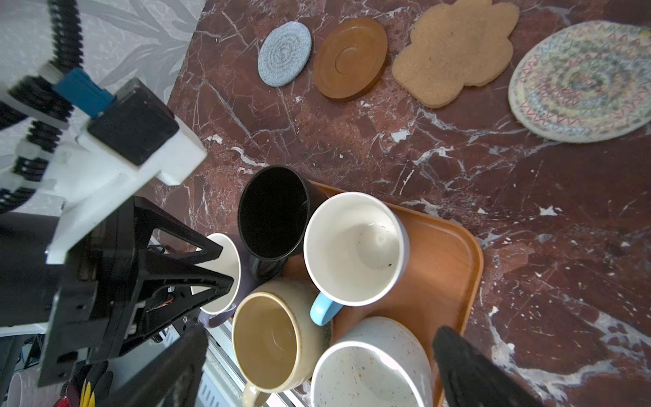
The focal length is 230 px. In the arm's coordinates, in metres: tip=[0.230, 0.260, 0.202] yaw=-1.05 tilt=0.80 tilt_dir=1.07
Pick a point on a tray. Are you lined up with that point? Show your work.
Tray: at (430, 298)
Going straight down, the gripper lands at: (370, 298)
Gap right in the picture ≈ 0.035 m
Gap up in the picture ≈ -0.014 m
Picture right, in the arm's axes = (cos(yaw), sin(yaw)) = (cos(-1.05), sin(-1.05)) = (0.498, -0.867)
Picture up, in the arm's axes = (-sin(yaw), cos(yaw)) = (0.867, 0.498)
Move = gap right · picture right + gap up · picture up = 0.035 · (0.498, -0.867) + (-0.014) · (0.867, 0.498) = (0.005, -0.037) m
Target = tip + move = (0.230, 0.260) + (0.005, -0.037) = (0.235, 0.223) m
Distance to move = √(0.005² + (-0.037)²) = 0.037 m
Lined up (within 0.02 m)? 0.037 ≥ 0.02, so no
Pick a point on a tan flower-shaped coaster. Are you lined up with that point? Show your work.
Tan flower-shaped coaster: at (457, 53)
Going straight down, the gripper lands at: (370, 298)
Gap right in the picture ≈ 0.087 m
Gap up in the picture ≈ 0.237 m
Picture right, in the arm's axes = (cos(yaw), sin(yaw)) = (cos(-1.05), sin(-1.05)) = (0.498, -0.867)
Picture up, in the arm's axes = (-sin(yaw), cos(yaw)) = (0.867, 0.498)
Move = gap right · picture right + gap up · picture up = 0.087 · (0.498, -0.867) + 0.237 · (0.867, 0.498) = (0.249, 0.043) m
Target = tip + move = (0.230, 0.260) + (0.249, 0.043) = (0.479, 0.303) m
Distance to move = √(0.249² + 0.043²) = 0.253 m
Lined up (within 0.02 m)? 0.253 ≥ 0.02, so no
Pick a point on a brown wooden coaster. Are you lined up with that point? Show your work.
Brown wooden coaster: at (353, 51)
Going straight down, the gripper lands at: (370, 298)
Gap right in the picture ≈ -0.033 m
Gap up in the picture ≈ 0.290 m
Picture right, in the arm's axes = (cos(yaw), sin(yaw)) = (cos(-1.05), sin(-1.05)) = (0.498, -0.867)
Picture up, in the arm's axes = (-sin(yaw), cos(yaw)) = (0.867, 0.498)
Move = gap right · picture right + gap up · picture up = -0.033 · (0.498, -0.867) + 0.290 · (0.867, 0.498) = (0.235, 0.173) m
Target = tip + move = (0.230, 0.260) + (0.235, 0.173) = (0.465, 0.433) m
Distance to move = √(0.235² + 0.173²) = 0.292 m
Lined up (within 0.02 m)? 0.292 ≥ 0.02, so no
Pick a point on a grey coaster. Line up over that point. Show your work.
Grey coaster: at (283, 57)
Going straight down, the gripper lands at: (370, 298)
Gap right in the picture ≈ -0.153 m
Gap up in the picture ≈ 0.332 m
Picture right, in the arm's axes = (cos(yaw), sin(yaw)) = (cos(-1.05), sin(-1.05)) = (0.498, -0.867)
Picture up, in the arm's axes = (-sin(yaw), cos(yaw)) = (0.867, 0.498)
Move = gap right · picture right + gap up · picture up = -0.153 · (0.498, -0.867) + 0.332 · (0.867, 0.498) = (0.212, 0.298) m
Target = tip + move = (0.230, 0.260) + (0.212, 0.298) = (0.442, 0.558) m
Distance to move = √(0.212² + 0.298²) = 0.366 m
Already lined up (within 0.02 m)? 0.366 ≥ 0.02, so no
